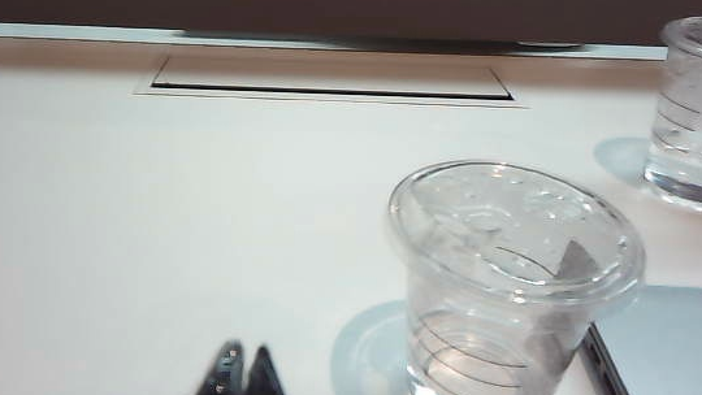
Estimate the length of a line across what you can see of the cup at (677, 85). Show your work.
Physical size: about 13.8 cm
Edges: (677, 21), (677, 203)
Size in pixels = 203 - 21 = 182 px
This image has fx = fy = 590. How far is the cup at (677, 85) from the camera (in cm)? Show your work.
Depth = focal length * physical size / size in pixels = 590 * 13.8 / 182 = 44.7 cm
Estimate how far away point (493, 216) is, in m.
0.24
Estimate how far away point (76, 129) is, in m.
0.56
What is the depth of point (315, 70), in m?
0.71
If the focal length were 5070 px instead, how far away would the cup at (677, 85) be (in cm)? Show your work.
Depth = focal length * physical size / size in pixels = 5070 * 13.8 / 182 = 384.4 cm
